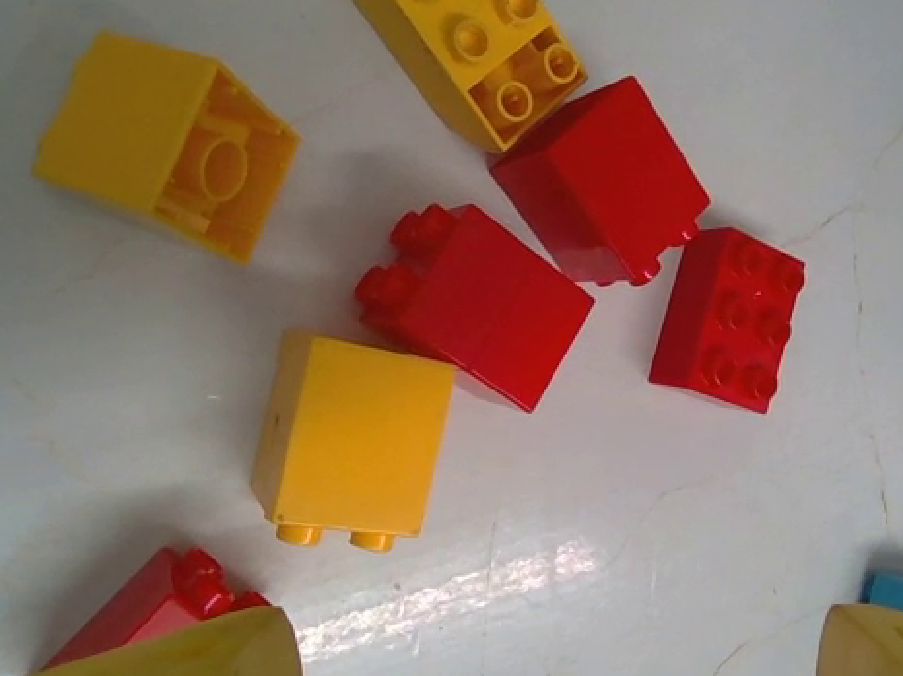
Does the right side of the frame lie nearer to the yellow lego near <158, 135> than the left side does?
=> No
After rotating the image a quarter turn to the left, would the red lego near <735, 290> sit below or above the yellow lego near <158, 135>?
=> Above
If the items were numbered upward starting from the bottom of the picture, which of the yellow lego near <158, 135> or the red lego near <735, 290> gets the smaller number?
=> The red lego
